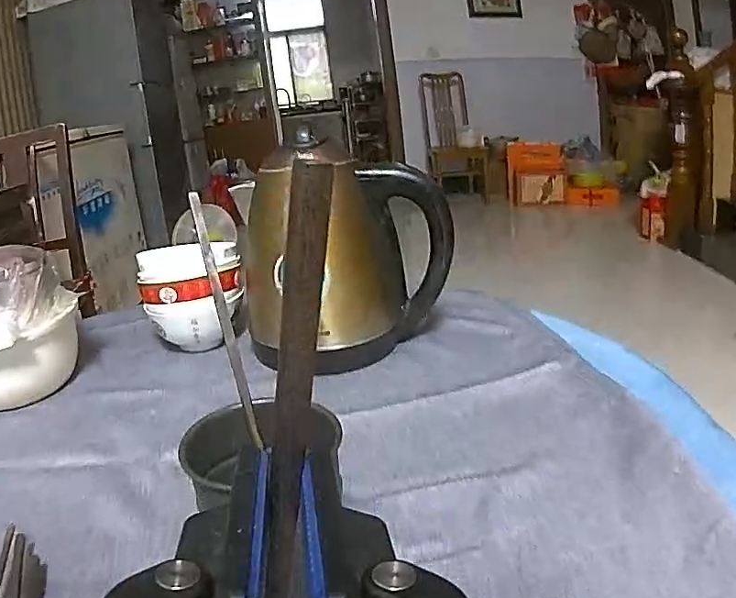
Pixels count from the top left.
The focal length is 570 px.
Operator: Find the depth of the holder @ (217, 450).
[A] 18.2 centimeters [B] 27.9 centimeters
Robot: B
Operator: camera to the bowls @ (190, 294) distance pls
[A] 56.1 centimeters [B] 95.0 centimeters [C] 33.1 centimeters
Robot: A
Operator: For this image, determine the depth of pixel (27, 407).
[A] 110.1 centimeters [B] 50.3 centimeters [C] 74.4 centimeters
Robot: B
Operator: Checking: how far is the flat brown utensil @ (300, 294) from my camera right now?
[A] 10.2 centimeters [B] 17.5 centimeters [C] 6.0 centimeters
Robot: A
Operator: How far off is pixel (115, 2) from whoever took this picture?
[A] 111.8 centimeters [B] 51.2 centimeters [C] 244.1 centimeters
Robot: C
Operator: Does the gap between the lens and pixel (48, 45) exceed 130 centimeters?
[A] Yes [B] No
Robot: A
